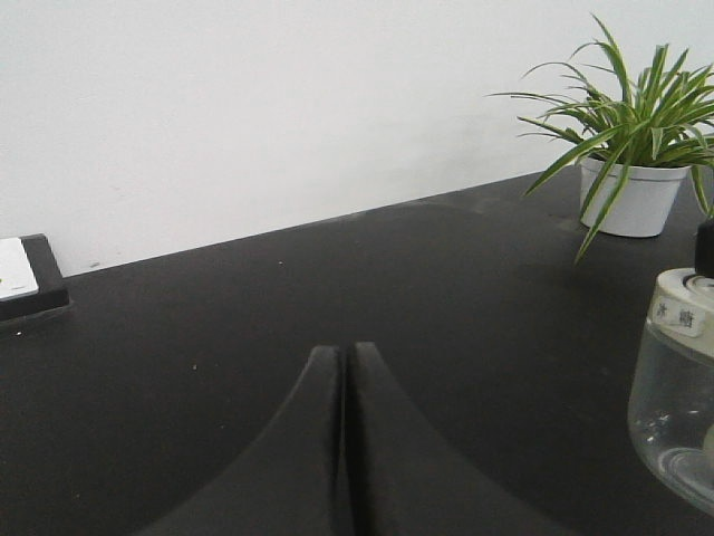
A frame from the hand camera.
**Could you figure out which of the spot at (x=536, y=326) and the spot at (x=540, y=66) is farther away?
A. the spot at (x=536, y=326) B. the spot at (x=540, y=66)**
B

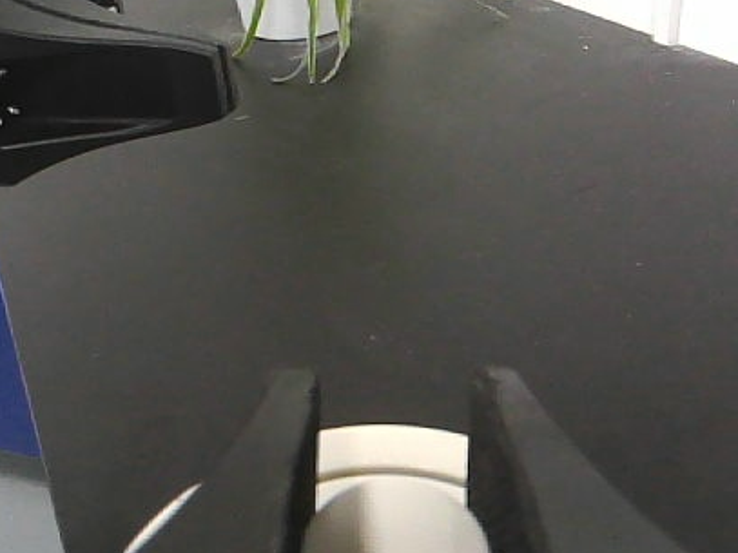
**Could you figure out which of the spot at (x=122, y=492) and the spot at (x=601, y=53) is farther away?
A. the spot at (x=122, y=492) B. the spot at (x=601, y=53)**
B

